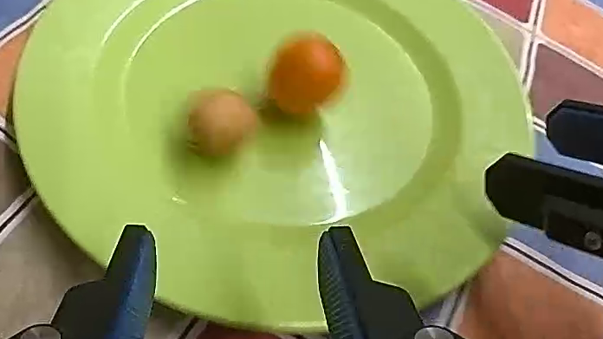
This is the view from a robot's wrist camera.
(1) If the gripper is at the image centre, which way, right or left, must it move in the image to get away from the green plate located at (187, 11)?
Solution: Right
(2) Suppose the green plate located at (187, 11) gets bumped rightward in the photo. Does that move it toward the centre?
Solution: Yes
